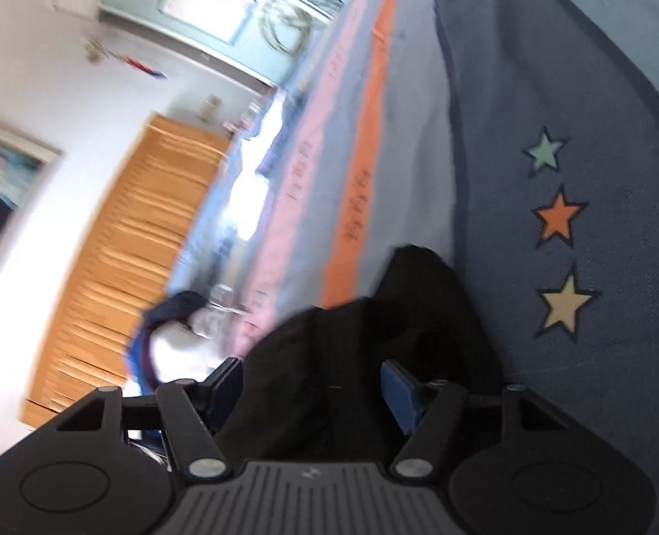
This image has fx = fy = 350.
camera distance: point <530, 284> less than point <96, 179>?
Yes
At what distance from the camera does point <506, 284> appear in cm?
16 centimetres, roughly.
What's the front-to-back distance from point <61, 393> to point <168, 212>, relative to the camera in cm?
It's 48 centimetres farther away.
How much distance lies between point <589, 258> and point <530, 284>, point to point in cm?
Approximately 3 centimetres.
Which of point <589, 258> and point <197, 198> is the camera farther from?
It's point <197, 198>.
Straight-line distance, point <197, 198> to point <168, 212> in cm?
Roughly 17 centimetres in a straight line.
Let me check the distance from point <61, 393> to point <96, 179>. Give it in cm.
Straight line: 114 centimetres.
